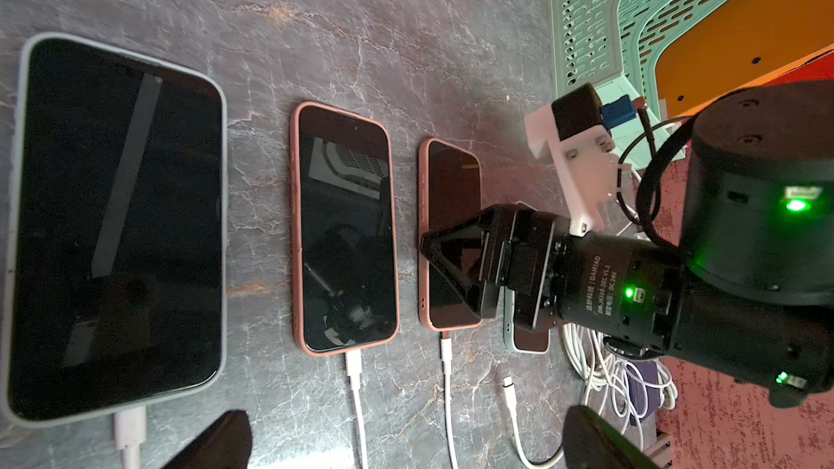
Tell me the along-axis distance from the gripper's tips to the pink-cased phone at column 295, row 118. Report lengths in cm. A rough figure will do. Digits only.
15
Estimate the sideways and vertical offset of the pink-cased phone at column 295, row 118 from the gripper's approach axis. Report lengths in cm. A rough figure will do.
7 left and 6 up
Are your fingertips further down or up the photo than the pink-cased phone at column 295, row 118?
down
